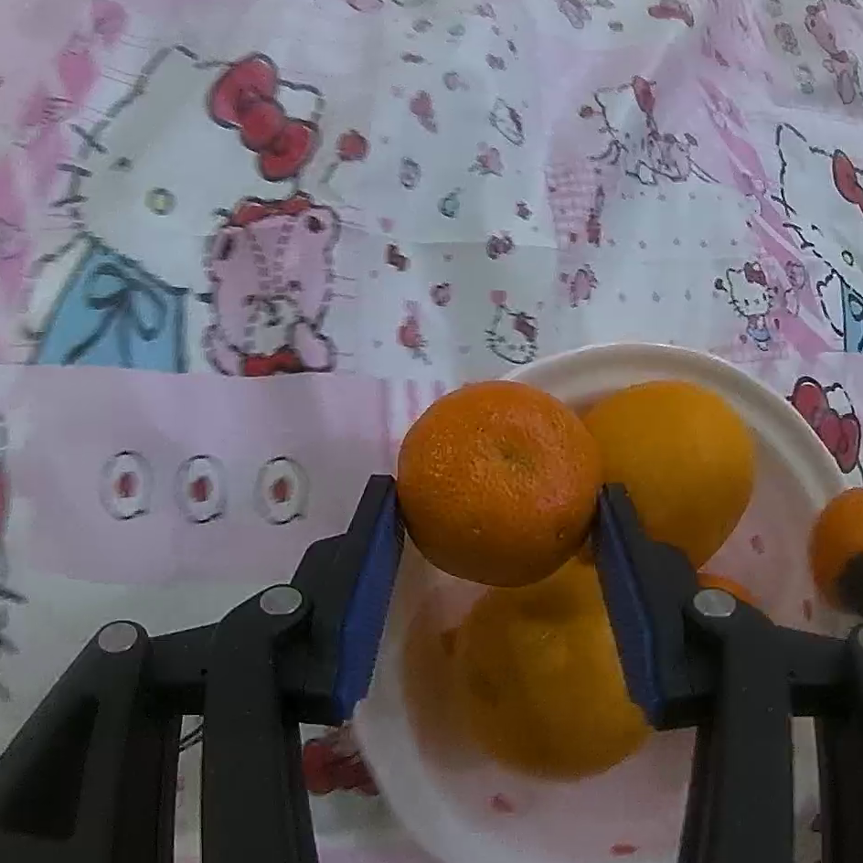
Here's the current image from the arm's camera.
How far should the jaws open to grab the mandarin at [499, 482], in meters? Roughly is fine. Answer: ~0.04 m
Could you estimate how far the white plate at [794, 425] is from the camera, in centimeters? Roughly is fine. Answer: ~20 cm
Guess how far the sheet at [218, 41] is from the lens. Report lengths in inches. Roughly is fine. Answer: ~7 in
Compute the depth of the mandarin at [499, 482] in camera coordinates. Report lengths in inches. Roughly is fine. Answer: ~4 in
